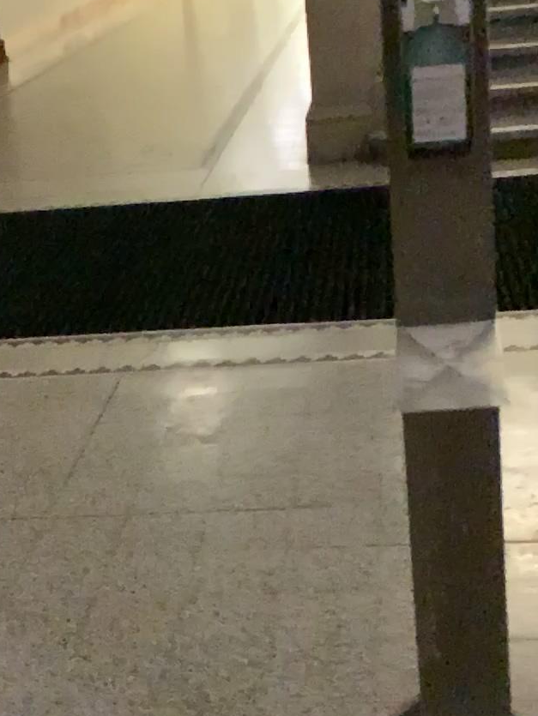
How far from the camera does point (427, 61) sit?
1.60m

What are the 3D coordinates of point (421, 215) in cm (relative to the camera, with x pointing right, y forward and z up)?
(20, 176, 18)

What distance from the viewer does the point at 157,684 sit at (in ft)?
8.37

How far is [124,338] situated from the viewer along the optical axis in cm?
456

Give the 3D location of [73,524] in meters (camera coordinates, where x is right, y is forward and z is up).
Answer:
(-0.46, 3.23, -0.40)

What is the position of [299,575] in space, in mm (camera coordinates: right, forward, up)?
(63, 2904, -462)

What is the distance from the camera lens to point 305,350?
4.25 meters

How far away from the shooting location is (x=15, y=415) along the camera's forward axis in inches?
155

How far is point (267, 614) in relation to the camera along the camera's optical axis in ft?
9.08

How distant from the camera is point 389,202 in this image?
1.75 metres

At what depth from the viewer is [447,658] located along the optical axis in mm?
2037

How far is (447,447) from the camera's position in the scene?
1.86 m
